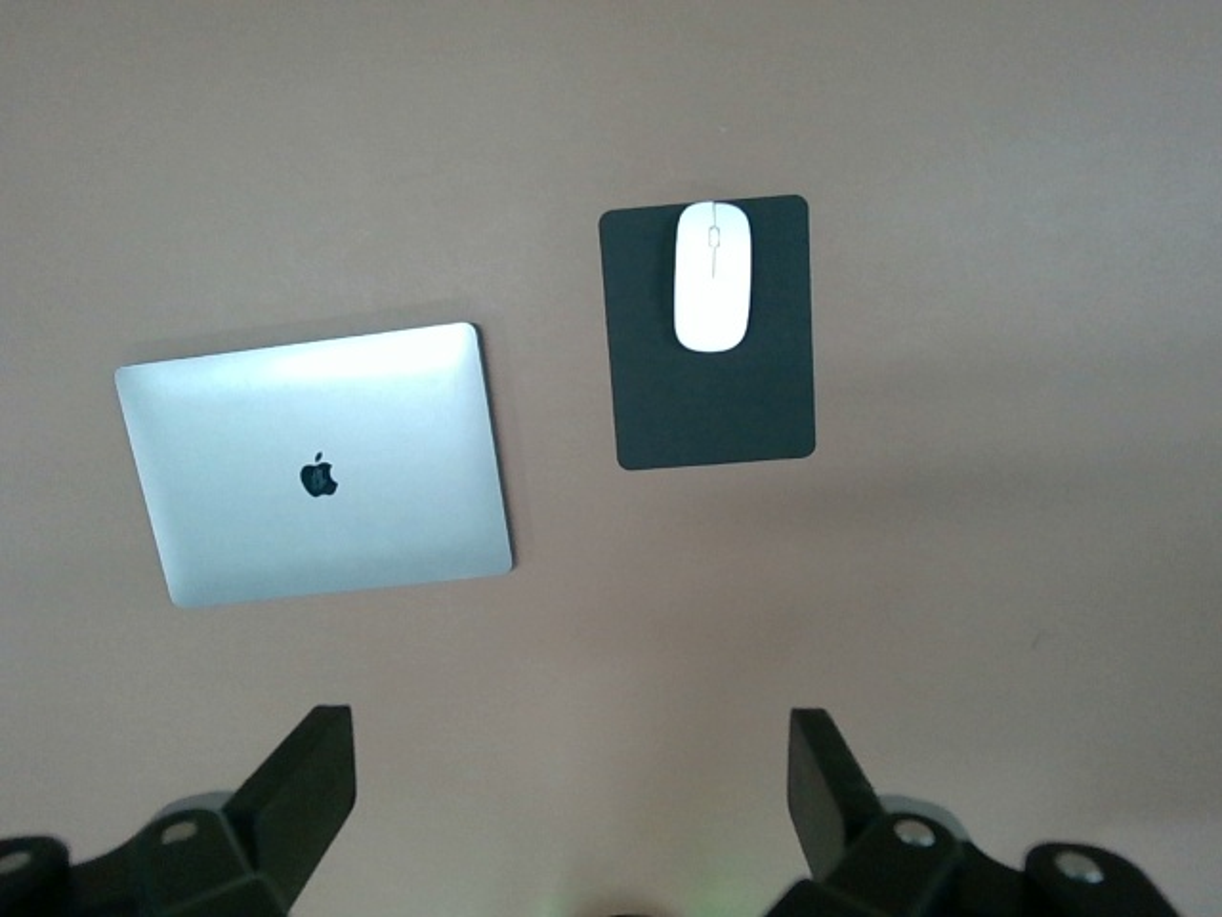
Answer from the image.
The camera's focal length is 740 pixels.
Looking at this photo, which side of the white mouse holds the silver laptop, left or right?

left

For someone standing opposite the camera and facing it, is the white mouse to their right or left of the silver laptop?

left

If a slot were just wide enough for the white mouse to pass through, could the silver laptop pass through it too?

no

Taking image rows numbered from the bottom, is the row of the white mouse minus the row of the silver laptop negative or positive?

positive

